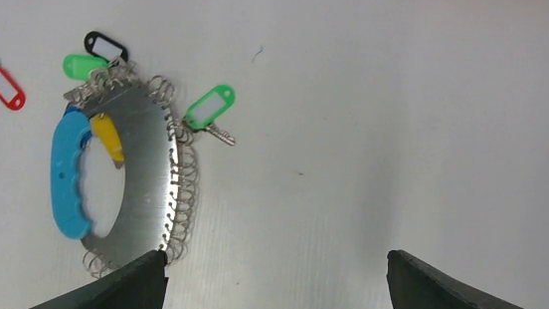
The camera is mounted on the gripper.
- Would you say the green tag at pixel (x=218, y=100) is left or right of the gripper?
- To bring the tool in line with the green tag at pixel (x=218, y=100), nudge it left.
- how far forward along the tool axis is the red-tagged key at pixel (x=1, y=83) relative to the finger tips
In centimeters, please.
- The along-axis distance from the fingertips to the red-tagged key at pixel (x=1, y=83) works out to 25.1 centimeters.
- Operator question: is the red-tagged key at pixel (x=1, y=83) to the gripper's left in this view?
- yes
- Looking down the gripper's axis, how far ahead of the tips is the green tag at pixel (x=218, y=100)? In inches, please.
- The approach-axis offset between the TCP and the green tag at pixel (x=218, y=100) is 8.3 inches.
